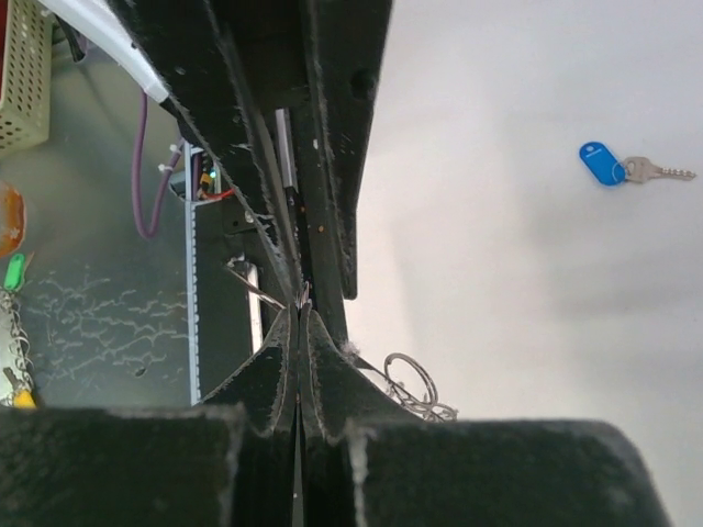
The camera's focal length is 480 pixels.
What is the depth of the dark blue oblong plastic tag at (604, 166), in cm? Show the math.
Physical size ≈ 4.6 cm
Edge pixels: (586, 144), (619, 184)
Apparent size = √((619 - 586)² + (184 - 144)²) = 52 px
Distance = focal length · physical size / apparent size = 480 · 4.6 / 52 = 42.5 cm
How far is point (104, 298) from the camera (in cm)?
53.6
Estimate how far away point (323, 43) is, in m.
0.115
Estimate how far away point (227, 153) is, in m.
0.138
